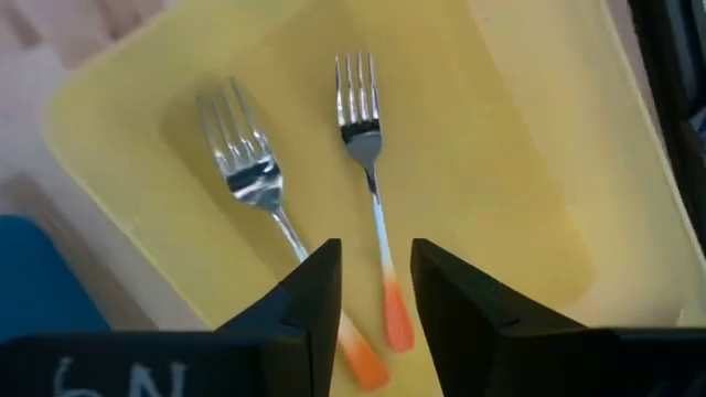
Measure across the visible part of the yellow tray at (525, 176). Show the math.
Physical size ≈ 33.8 cm
Edges: (93, 197), (676, 197)
Apparent size = 676 - 93 = 583 px
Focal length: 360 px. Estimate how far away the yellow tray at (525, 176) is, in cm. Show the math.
Distance from the camera = focal length * physical size / apparent size = 360 * 33.8 / 583 = 20.9 cm
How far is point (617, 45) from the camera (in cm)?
20.0
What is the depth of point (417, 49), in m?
0.187
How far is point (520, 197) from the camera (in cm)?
21.2
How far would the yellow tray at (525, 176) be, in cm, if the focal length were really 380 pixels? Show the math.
Distance from the camera = focal length * physical size / apparent size = 380 * 33.8 / 583 = 22.0 cm
